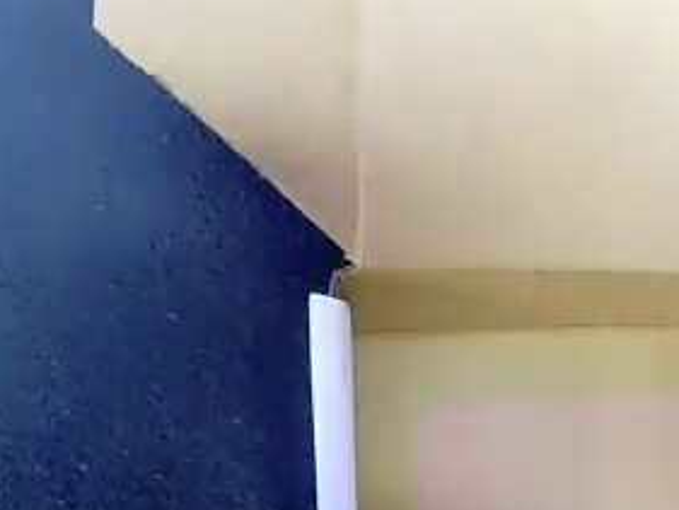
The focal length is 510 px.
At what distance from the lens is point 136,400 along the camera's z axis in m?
0.11

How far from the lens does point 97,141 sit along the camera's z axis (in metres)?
0.12

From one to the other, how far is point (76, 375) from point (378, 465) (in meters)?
0.07

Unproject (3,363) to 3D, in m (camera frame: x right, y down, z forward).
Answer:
(-0.085, 0.023, 0.107)

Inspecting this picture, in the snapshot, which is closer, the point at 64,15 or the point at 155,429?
the point at 155,429

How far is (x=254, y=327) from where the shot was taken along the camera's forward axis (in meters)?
0.11

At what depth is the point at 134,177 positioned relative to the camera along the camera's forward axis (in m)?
0.12

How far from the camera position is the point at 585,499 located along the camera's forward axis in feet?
0.35

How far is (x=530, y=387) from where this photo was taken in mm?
112

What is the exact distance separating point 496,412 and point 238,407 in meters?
0.06

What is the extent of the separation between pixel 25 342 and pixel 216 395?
0.05 meters

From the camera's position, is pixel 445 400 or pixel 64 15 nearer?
pixel 445 400

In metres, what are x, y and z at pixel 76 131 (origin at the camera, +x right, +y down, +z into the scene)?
(-0.071, -0.037, 0.125)

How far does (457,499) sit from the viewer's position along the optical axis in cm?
10.4

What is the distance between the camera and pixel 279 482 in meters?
0.10

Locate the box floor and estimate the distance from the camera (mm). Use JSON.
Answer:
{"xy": [583, 506], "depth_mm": 105}

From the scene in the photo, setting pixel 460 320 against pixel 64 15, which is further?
pixel 64 15
